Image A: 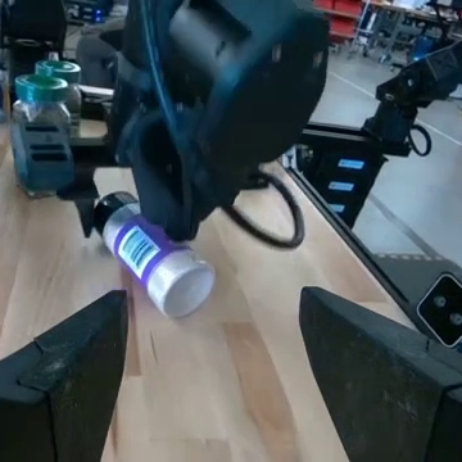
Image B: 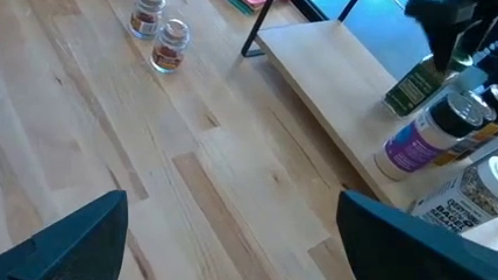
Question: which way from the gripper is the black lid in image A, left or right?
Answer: left

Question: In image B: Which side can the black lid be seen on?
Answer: right

